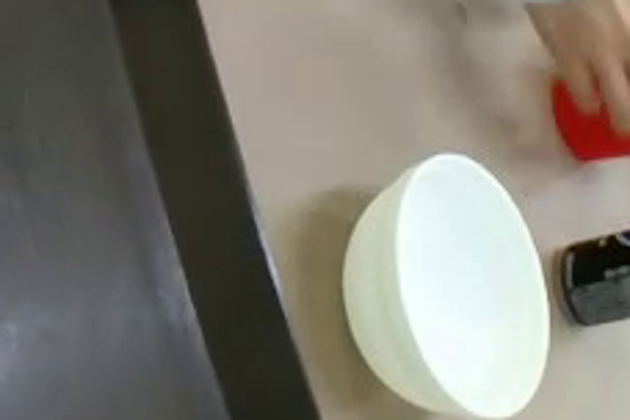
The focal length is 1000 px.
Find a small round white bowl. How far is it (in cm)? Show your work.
Pixel: (446, 285)
Endpoints: (446, 156), (446, 413)
Apparent span = 413 - 156 = 257 px
Actual span ≈ 10.6 cm
Depth = focal length × actual span / apparent span = 1000 × 10.6 / 257 = 41.2 cm
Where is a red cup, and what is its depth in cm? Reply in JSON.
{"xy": [592, 139], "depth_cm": 61.4}
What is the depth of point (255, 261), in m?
0.35
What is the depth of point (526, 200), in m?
0.57
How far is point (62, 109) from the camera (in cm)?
32.3
